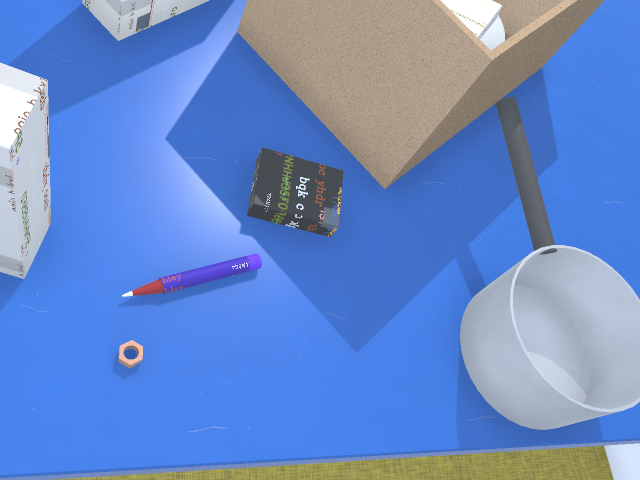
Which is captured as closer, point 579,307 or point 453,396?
point 453,396

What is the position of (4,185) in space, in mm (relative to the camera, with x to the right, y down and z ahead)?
(-209, -36, 425)

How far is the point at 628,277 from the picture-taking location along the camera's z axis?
809 millimetres

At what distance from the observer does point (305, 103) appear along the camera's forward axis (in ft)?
2.468

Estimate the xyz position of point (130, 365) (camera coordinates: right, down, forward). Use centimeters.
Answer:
(-16.0, 10.6, 54.3)

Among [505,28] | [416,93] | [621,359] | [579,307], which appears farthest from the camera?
[505,28]

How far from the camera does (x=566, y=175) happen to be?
855 mm

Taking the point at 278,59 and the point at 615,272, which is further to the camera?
the point at 278,59

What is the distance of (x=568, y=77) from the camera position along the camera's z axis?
95.4cm

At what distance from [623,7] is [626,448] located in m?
1.005

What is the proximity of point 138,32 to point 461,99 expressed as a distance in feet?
1.204

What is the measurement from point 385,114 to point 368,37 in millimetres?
82

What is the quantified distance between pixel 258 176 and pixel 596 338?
16.26 inches

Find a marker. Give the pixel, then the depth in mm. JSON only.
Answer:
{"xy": [199, 276], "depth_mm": 595}

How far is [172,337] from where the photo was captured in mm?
576

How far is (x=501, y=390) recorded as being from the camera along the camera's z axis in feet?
2.069

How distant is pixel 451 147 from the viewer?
0.804m

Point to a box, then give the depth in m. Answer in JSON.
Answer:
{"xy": [296, 193], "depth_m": 0.660}

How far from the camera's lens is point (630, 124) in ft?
3.132
